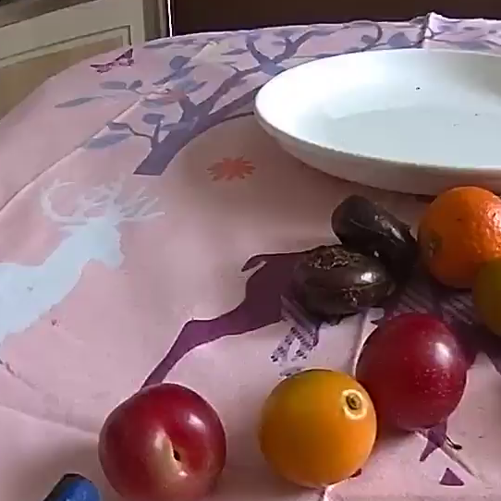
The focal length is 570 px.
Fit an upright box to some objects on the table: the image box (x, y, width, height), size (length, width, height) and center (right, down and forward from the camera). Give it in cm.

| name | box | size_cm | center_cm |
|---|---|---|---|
| orange fruit | [259, 370, 117, 118] | [3.3, 2.3, 3.2] | [2.0, 5.9, 16.6] |

